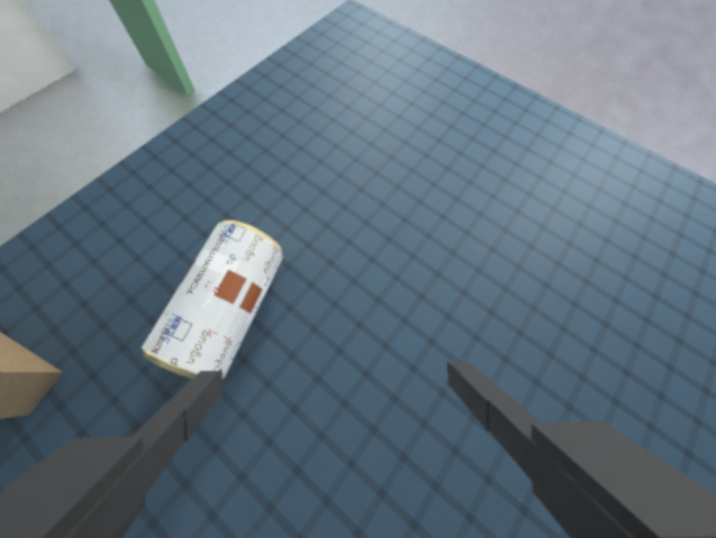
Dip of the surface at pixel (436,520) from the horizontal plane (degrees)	0
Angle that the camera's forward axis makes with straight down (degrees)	20
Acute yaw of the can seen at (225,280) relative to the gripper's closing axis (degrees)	67
